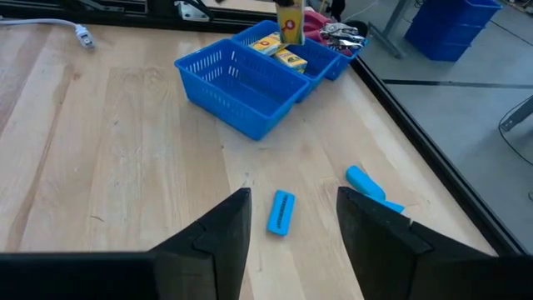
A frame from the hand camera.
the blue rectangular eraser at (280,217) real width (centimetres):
2.1
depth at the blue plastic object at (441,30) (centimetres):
266.9
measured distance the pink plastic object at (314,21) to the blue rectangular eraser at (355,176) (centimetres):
31.7
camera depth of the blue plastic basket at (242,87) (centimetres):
43.4
